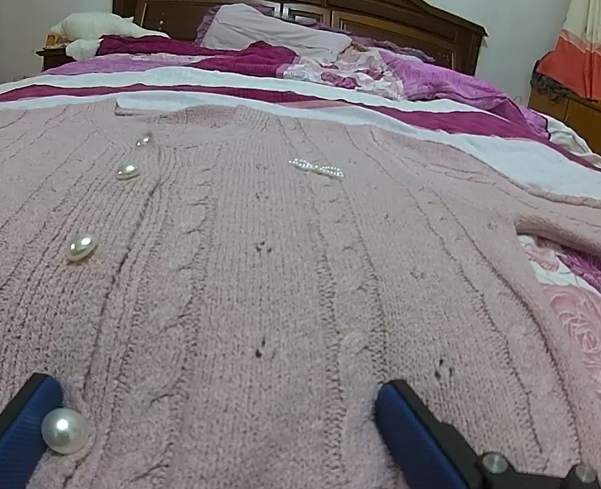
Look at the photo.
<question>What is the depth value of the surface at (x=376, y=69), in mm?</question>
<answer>I'd say 911mm.</answer>
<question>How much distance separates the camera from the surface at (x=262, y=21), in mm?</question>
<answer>It's 1575mm away.</answer>
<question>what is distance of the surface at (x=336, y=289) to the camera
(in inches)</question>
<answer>I'd say 5.3in.</answer>
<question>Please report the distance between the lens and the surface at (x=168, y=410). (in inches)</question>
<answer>It's roughly 3.2in from the lens.</answer>
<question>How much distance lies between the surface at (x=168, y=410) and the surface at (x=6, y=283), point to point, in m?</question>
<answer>About 0.075m apart.</answer>
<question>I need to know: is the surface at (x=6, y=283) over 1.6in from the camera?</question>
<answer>Yes.</answer>
